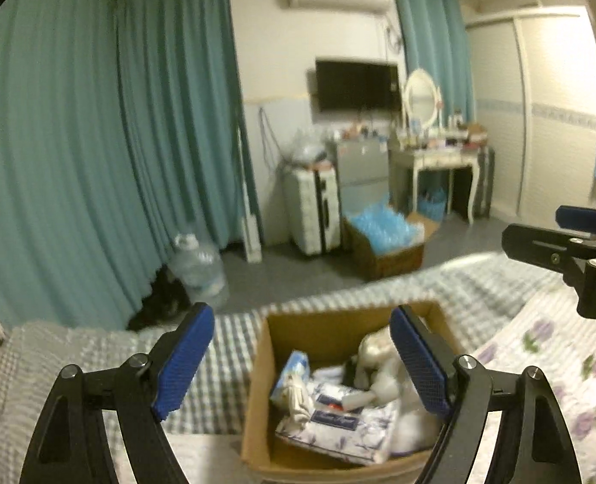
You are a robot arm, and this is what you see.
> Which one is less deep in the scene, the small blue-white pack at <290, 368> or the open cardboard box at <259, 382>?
the open cardboard box
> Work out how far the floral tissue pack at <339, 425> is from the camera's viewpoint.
21.2 cm
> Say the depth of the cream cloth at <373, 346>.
28.0 cm
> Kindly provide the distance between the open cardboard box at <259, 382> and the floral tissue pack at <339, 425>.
9.1 cm
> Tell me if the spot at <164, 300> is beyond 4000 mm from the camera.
no
